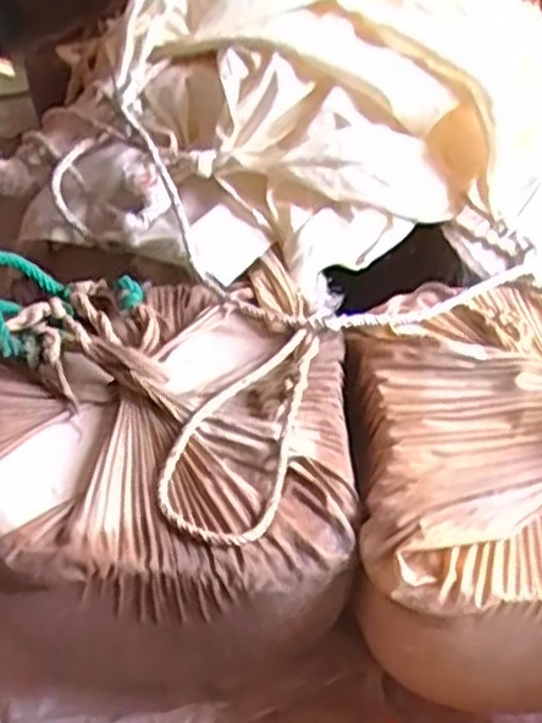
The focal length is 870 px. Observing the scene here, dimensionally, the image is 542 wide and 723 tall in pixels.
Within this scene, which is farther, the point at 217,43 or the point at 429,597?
the point at 217,43

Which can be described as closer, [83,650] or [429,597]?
[429,597]

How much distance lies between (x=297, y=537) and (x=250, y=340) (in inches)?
7.93

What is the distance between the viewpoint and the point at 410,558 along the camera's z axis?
2.012ft

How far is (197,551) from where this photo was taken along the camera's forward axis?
616mm

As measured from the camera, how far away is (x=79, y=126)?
0.928 metres

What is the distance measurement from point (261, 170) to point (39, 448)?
1.142 ft

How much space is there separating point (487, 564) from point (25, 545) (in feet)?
1.077

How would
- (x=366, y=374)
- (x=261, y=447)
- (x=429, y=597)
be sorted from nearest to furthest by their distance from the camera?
(x=429, y=597) < (x=261, y=447) < (x=366, y=374)

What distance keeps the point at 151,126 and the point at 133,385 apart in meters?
0.325

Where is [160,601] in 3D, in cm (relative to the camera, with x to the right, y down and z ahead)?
(-8.0, 17.4, 62.0)

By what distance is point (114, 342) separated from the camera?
723mm

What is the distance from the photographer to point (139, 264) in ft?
2.786

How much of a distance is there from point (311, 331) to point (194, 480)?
177 mm

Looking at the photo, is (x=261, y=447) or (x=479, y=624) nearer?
(x=479, y=624)

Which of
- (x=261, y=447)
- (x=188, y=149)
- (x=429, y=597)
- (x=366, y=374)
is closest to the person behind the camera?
(x=429, y=597)

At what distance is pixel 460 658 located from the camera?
0.629 meters

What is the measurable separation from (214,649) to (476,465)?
24.7cm

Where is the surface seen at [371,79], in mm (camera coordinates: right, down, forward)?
(96, -268, 850)

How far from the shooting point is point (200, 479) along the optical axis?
0.646m

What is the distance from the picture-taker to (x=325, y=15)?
0.907 m

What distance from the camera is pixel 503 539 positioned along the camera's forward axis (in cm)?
62.7

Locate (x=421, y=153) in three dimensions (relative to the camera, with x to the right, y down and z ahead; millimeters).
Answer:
(148, -203, 869)
